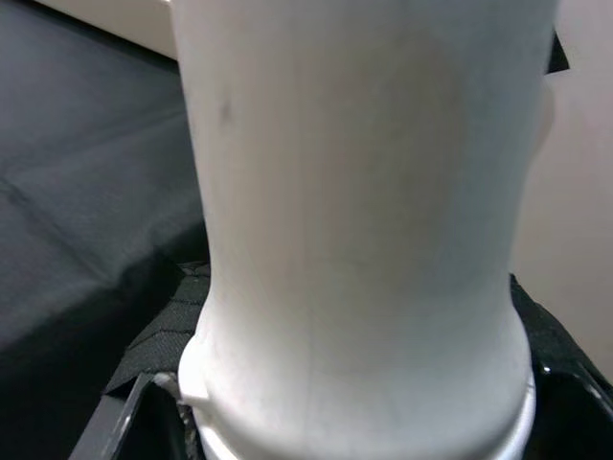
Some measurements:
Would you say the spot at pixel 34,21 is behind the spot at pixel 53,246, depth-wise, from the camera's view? Yep.
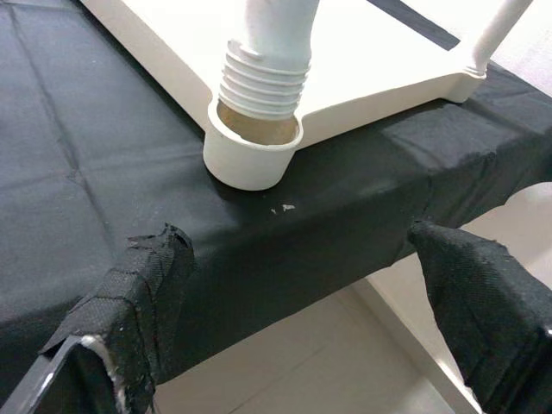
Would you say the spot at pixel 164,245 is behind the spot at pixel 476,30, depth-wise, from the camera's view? Nope.
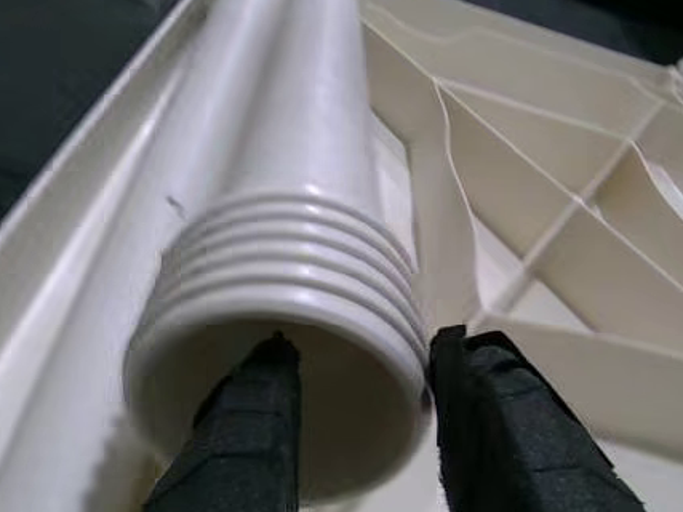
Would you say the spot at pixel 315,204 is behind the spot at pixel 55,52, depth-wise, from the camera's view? Nope.
